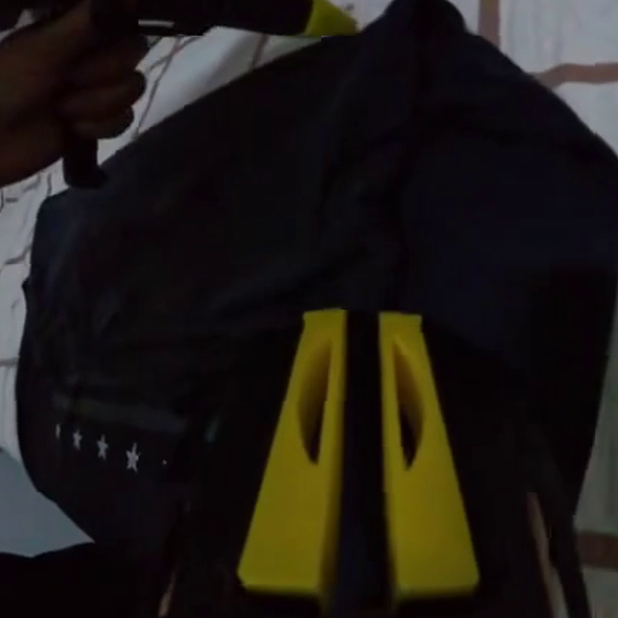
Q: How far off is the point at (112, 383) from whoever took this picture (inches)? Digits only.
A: 16.6
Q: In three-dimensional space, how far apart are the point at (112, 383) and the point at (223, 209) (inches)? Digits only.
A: 9.1
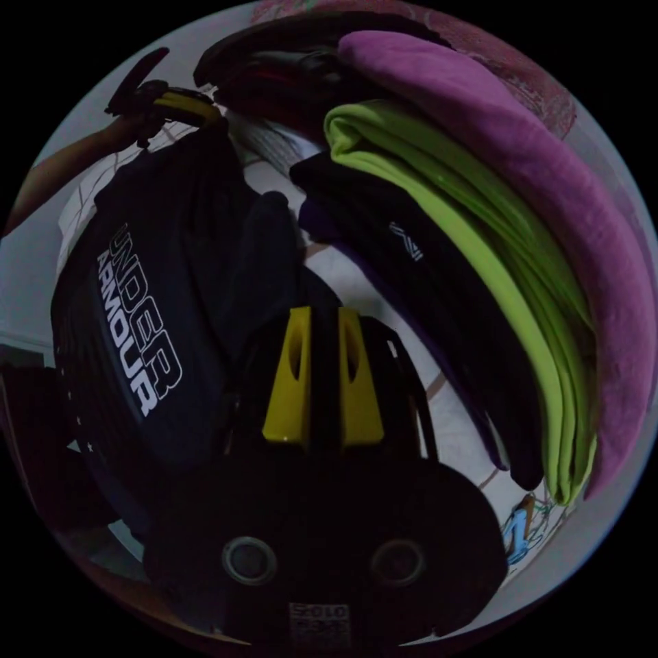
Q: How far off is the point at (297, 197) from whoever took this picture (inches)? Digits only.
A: 17.2
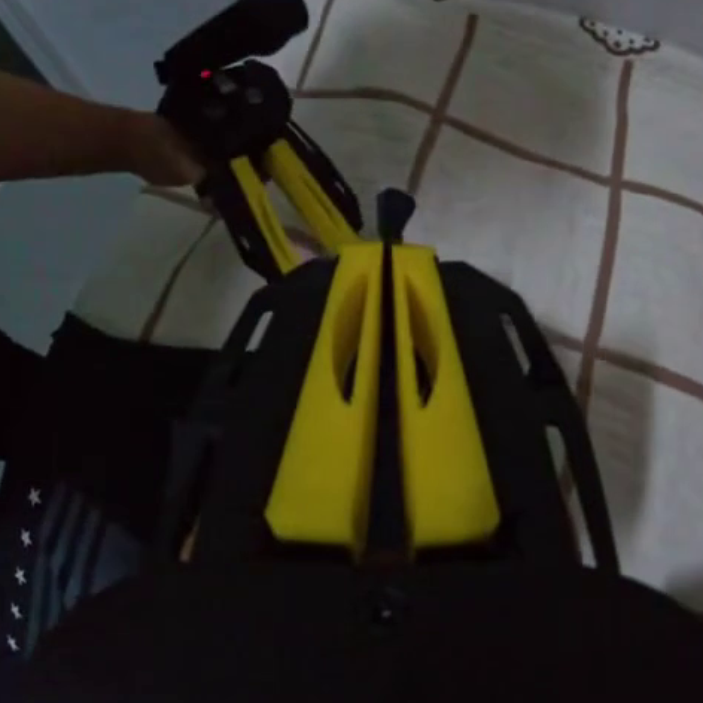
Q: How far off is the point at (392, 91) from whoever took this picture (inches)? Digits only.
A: 19.3
